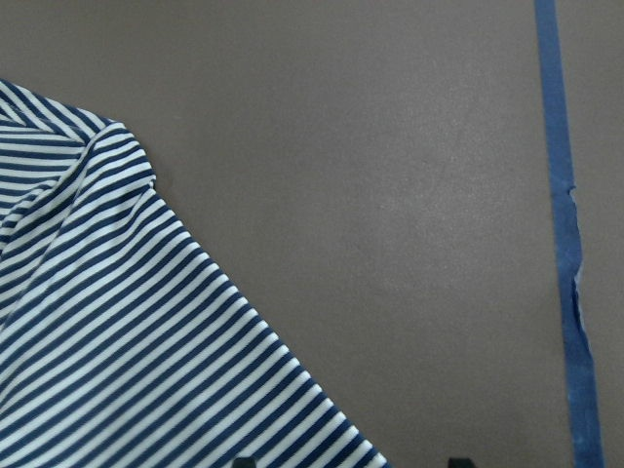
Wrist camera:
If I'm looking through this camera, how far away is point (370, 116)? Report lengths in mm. 211 millimetres
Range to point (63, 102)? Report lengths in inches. 8.9 inches
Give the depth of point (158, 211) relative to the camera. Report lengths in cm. 19.4 centimetres
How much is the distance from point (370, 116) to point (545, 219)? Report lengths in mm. 88 millimetres
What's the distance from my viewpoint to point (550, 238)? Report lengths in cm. 18.3 centimetres
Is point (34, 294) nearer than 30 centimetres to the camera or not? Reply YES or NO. YES
